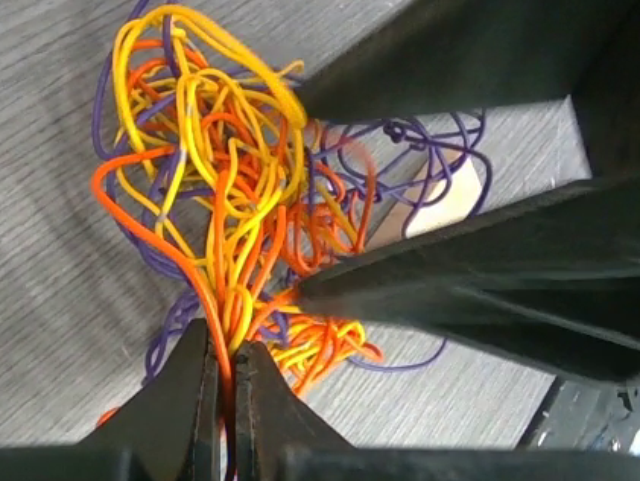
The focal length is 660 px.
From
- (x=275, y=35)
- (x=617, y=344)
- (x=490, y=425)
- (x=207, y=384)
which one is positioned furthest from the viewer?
(x=490, y=425)

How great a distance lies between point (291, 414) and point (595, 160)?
0.125 m

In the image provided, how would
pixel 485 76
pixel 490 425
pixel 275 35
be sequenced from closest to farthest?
pixel 485 76
pixel 275 35
pixel 490 425

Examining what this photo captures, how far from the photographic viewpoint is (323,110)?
0.587ft

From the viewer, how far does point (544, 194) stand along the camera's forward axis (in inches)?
4.91

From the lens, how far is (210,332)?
131mm

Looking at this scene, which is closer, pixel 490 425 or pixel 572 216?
pixel 572 216

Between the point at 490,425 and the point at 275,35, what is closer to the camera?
the point at 275,35

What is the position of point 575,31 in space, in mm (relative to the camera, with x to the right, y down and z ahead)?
(61, -50, 168)

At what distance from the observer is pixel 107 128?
179 millimetres

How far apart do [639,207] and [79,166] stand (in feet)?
0.432

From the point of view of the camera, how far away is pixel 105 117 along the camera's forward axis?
0.586 ft

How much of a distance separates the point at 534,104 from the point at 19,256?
14.6cm

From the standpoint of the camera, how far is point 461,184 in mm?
293

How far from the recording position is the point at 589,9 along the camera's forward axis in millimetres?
162

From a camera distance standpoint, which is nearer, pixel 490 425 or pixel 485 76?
pixel 485 76

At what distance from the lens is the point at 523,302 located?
14.1 cm

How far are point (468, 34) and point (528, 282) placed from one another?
0.208 feet

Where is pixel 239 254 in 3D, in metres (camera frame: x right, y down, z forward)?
(-0.018, 0.003, 0.144)

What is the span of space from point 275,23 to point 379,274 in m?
0.122

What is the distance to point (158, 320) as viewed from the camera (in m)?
0.191

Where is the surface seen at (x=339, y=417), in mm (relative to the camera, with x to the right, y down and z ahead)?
(7, 68, 253)

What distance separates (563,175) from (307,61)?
21.4cm
